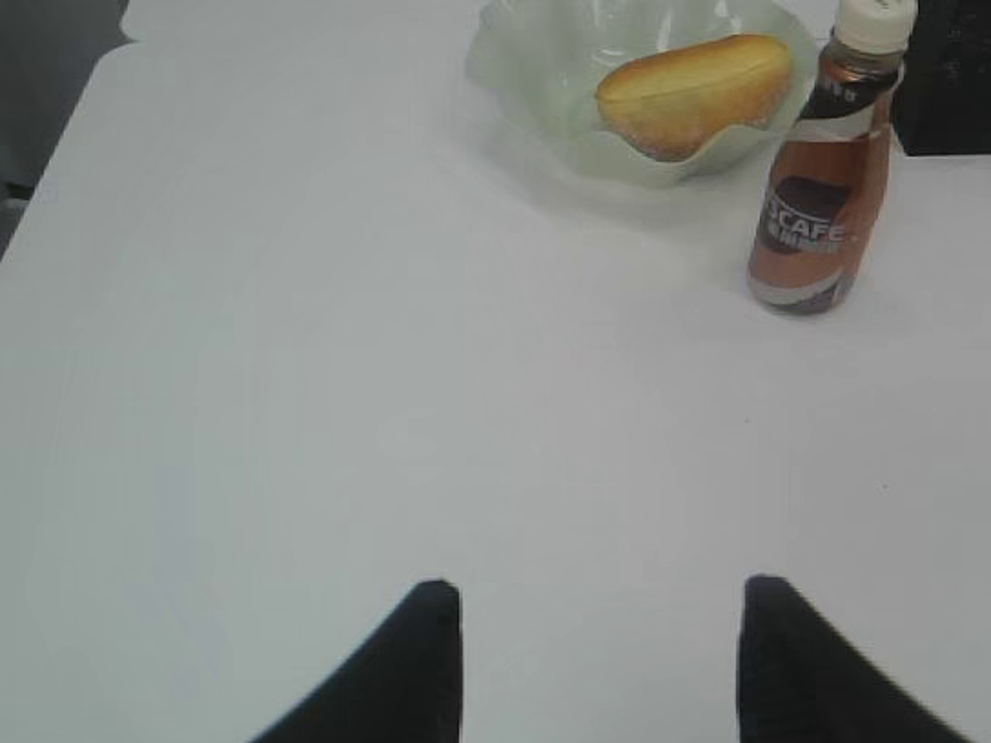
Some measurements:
### For alignment with the coffee bottle, how should the TCP move sideways and vertically in the tool frame? (Unit: cm) No need to be exact.
11 centimeters right and 2 centimeters up

### By how much should the gripper move forward to bring its tips level with the coffee bottle? (Unit: cm) No need to be exact.
33 centimeters

